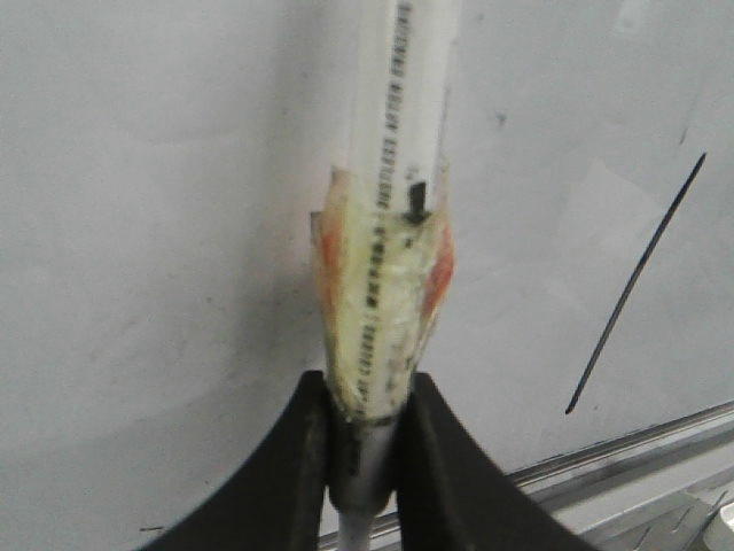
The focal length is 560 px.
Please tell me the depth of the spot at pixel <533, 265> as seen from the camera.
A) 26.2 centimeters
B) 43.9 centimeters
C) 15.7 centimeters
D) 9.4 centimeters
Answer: C) 15.7 centimeters
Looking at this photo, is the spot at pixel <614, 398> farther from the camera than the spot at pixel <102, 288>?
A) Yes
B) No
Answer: A) Yes
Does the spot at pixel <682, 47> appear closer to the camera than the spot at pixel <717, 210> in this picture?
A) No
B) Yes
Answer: B) Yes
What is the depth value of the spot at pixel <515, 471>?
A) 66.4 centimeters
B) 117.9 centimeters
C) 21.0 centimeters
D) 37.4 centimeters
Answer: C) 21.0 centimeters
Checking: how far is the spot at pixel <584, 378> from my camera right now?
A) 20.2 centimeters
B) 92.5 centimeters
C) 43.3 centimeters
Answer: A) 20.2 centimeters
